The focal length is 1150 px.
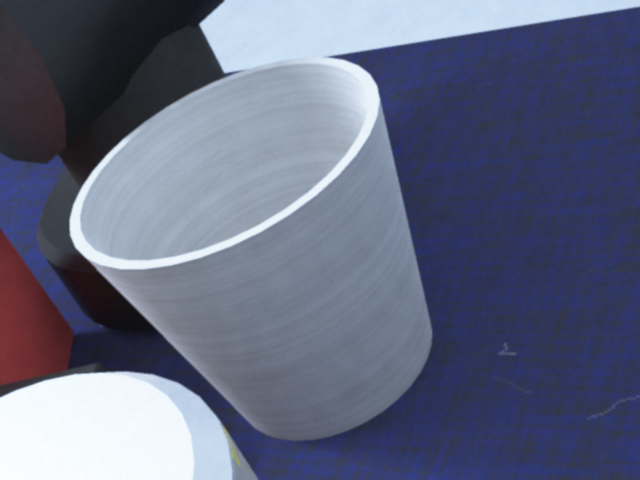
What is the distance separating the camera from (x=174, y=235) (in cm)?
34.0

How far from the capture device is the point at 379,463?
0.303m

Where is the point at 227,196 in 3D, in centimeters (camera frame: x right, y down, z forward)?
(-2.8, -1.3, 34.8)

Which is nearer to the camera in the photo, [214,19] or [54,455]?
[54,455]

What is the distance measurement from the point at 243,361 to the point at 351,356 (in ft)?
0.093

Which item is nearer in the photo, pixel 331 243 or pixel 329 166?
pixel 331 243

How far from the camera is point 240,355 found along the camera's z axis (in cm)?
29.4

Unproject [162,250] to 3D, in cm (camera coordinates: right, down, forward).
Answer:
(-4.6, 0.3, 33.5)

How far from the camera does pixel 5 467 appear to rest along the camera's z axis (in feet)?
0.584

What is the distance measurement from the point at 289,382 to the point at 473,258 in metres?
0.083

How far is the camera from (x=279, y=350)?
292 millimetres

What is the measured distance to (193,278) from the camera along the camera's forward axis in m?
0.272

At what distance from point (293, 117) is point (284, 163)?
16 millimetres

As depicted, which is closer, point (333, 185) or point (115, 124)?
point (333, 185)

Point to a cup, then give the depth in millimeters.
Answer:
(284, 286), 277 millimeters

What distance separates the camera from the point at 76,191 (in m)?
0.419

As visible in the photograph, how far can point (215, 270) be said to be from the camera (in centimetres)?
27.0

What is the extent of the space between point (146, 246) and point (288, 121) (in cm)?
5.5
